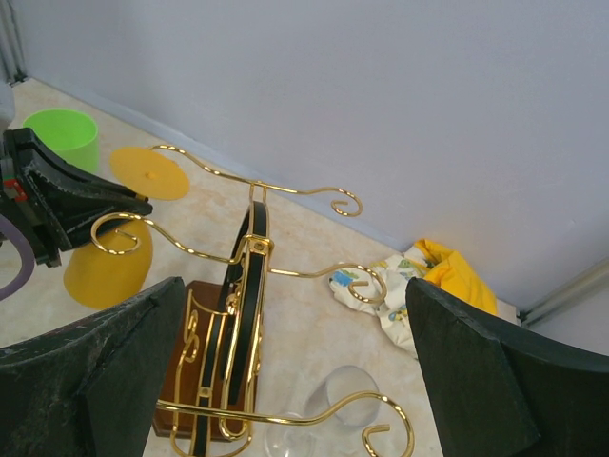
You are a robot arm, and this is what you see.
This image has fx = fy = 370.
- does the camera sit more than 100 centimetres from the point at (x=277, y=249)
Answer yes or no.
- No
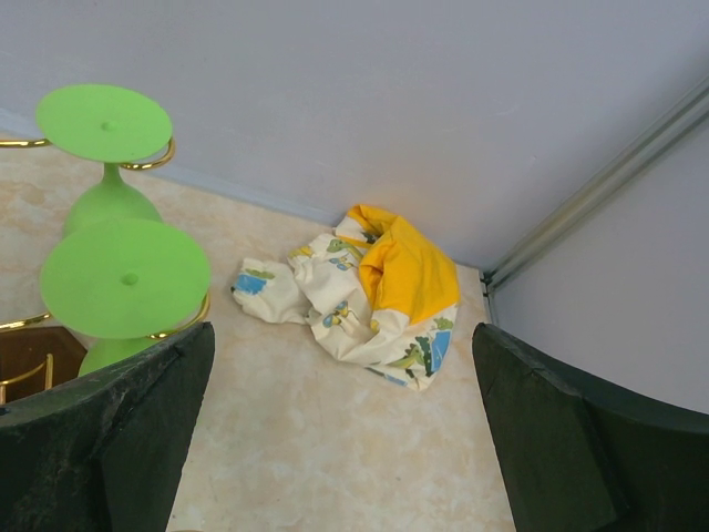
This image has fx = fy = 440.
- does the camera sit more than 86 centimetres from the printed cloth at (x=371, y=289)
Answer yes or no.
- No
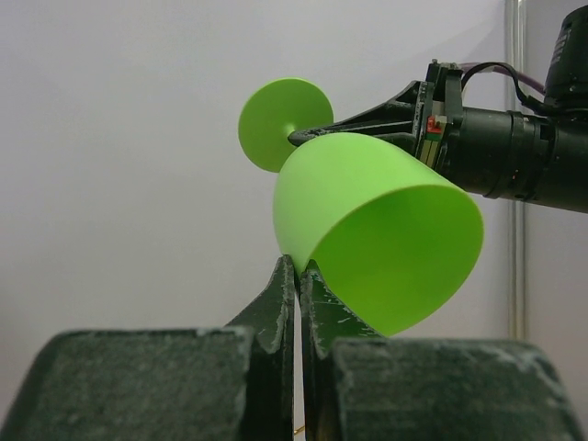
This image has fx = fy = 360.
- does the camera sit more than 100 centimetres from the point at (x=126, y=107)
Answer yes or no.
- No
